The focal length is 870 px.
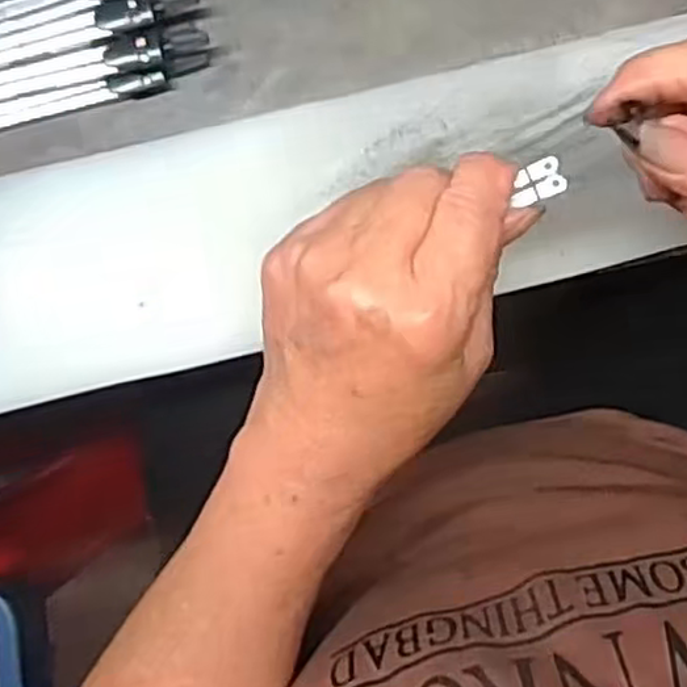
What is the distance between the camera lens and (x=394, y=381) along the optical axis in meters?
0.250

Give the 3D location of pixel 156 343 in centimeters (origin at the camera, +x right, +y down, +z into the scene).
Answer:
(-7.3, -0.1, 36.2)

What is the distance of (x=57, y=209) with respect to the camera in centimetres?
36.0

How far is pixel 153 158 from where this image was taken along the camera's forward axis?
362 mm

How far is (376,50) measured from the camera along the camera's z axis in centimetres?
35.6

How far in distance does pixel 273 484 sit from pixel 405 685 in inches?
2.85

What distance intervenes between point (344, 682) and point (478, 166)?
167 millimetres

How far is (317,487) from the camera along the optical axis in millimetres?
276

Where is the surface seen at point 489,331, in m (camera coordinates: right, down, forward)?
(0.047, -0.004, 0.271)

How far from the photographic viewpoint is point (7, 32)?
357 millimetres

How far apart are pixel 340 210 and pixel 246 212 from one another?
104 millimetres

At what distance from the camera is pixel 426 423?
0.266 metres

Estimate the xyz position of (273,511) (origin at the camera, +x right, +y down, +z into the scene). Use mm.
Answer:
(-20, 51, 280)

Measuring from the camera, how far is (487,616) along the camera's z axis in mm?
288

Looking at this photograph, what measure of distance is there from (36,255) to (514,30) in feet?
0.708

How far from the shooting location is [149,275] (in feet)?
1.192
